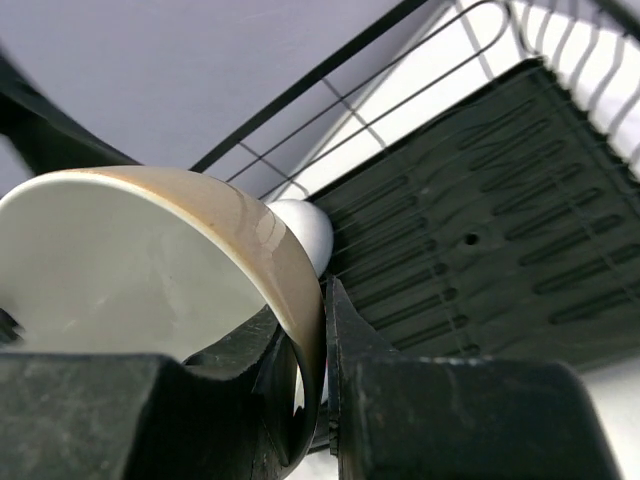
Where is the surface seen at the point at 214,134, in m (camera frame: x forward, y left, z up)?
(0.574, 0.166, 0.151)

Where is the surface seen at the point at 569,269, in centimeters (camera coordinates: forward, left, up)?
(34.3, -21.2, -2.8)

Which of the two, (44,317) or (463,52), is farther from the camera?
(463,52)

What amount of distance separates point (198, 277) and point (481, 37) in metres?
0.496

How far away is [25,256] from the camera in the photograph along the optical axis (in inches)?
5.04

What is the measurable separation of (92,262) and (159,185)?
0.223 ft

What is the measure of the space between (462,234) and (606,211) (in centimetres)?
12.7

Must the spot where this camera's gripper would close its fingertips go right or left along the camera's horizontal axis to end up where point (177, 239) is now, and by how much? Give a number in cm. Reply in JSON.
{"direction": "left", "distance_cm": 5.3}

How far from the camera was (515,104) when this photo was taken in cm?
41.5

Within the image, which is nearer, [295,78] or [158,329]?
[158,329]

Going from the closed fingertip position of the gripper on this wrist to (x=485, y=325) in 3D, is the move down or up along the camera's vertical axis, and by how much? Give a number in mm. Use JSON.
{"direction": "down", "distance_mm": 64}

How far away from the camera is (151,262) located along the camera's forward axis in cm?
15.8

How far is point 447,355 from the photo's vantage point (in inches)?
14.87

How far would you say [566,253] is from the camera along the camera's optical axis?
1.141ft

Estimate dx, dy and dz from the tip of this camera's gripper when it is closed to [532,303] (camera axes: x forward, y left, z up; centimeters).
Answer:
(20.2, -18.9, -4.1)

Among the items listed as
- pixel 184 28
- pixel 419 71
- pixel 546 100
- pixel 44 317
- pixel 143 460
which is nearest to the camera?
pixel 143 460

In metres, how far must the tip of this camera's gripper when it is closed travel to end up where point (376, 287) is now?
0.307

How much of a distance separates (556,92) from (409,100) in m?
0.183

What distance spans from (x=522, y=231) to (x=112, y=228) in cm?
35.6

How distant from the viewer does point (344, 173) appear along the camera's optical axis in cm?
51.4

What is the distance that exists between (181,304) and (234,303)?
0.025 metres

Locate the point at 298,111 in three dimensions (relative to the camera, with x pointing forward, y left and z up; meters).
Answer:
(0.616, 0.046, 0.198)

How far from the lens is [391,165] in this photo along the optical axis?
0.484 meters

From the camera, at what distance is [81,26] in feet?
1.391

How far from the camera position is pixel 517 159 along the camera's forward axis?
0.400 meters

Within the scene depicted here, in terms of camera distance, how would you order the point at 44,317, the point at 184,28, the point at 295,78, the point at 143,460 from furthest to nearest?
1. the point at 295,78
2. the point at 184,28
3. the point at 44,317
4. the point at 143,460
